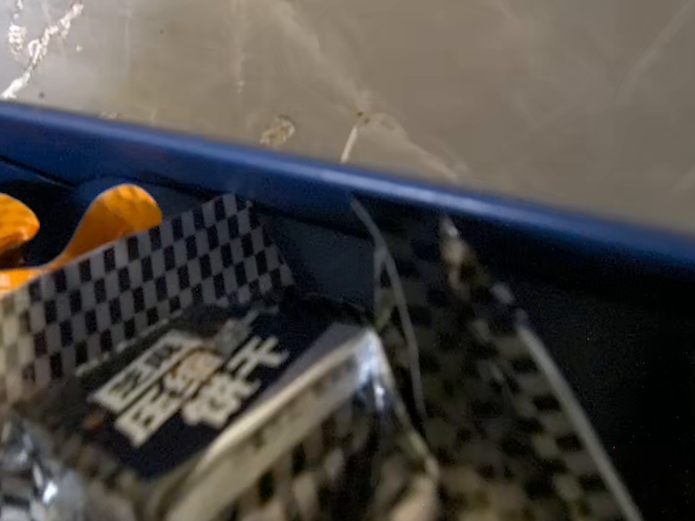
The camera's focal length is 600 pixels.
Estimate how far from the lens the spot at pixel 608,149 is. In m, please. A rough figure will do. 0.11
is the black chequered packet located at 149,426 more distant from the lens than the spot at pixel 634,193 nope
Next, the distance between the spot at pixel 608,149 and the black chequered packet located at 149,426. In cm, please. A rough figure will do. 9
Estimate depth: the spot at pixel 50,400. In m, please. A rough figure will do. 0.07
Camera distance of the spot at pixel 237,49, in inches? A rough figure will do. 5
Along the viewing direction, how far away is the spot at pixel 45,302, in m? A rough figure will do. 0.08
